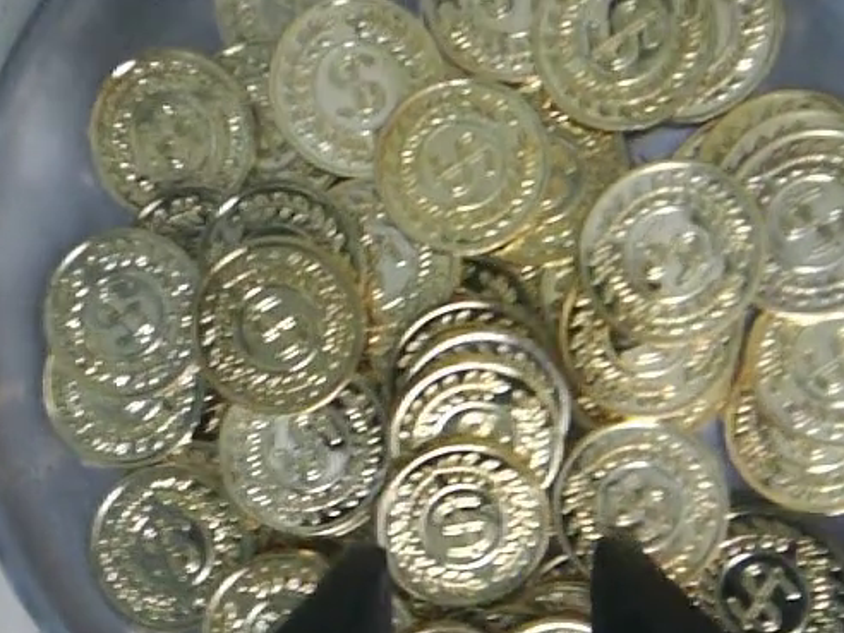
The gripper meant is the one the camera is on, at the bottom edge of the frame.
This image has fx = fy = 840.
Along the gripper's own axes, the plate at (0, 422) is offset from the fingertips by 9.8 centimetres to the left, 0.3 centimetres up and 5.9 centimetres forward.
